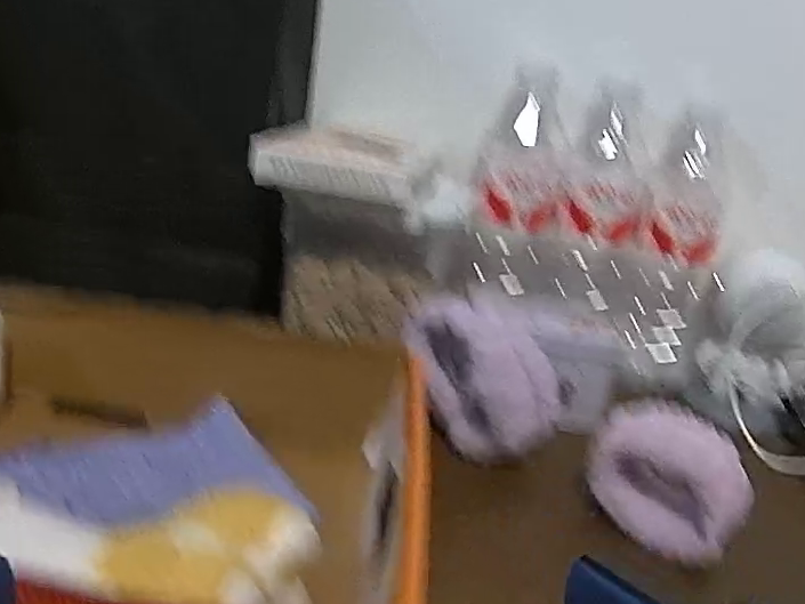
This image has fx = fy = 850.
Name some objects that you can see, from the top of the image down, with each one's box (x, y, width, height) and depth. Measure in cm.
1. clear plastic bottle: [475, 64, 90, 171]; 57.3 cm
2. clear plastic bottle: [564, 84, 87, 165]; 56.1 cm
3. clear plastic bottle: [649, 108, 75, 158]; 55.1 cm
4. white small box: [249, 124, 187, 85]; 49.1 cm
5. purple fluffy band: [587, 403, 165, 162]; 40.0 cm

